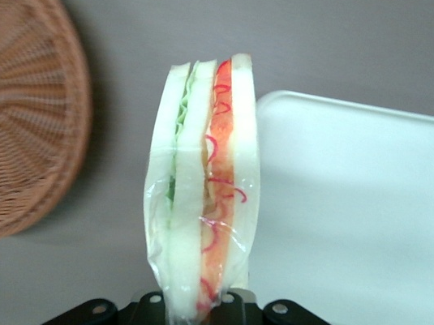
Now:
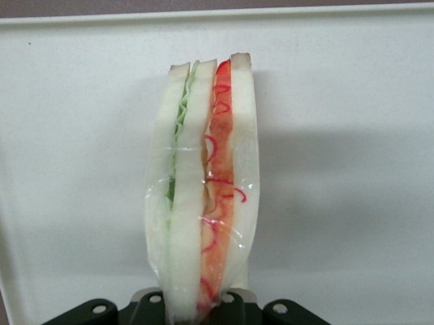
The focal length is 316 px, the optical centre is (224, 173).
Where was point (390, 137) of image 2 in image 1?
out of view
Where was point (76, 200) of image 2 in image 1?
[299, 214]
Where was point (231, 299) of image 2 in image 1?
on the gripper
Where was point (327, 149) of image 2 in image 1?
out of view
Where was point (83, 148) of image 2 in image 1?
[318, 181]
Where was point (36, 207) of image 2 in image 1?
[269, 212]
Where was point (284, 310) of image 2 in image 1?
on the gripper
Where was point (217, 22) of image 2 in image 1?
out of view
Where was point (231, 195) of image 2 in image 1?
moved
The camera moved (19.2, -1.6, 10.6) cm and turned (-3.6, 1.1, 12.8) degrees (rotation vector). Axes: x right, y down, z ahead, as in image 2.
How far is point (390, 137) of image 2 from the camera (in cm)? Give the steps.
Match in image 1: out of view, so can't triangulate
Depth by eye ≈ 22.5 cm
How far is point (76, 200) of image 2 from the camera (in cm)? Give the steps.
Match in image 1: (299, 214)
Lens distortion: small
Without the rotation = (299, 214) rotated by (3.6, -1.1, -12.8) degrees = (297, 177)
Parallax in x = 297 - 76 = 221 px
Pixels from centre = 297 - 224 = 73 px
Depth = (focal length · move right - pixels from centre · move ahead) / parallax = (316 · 19.2 - 73 · 10.6) / 221 = (6067.2 - 773.8) / 221 = 5293.4 / 221 = 24.0 cm
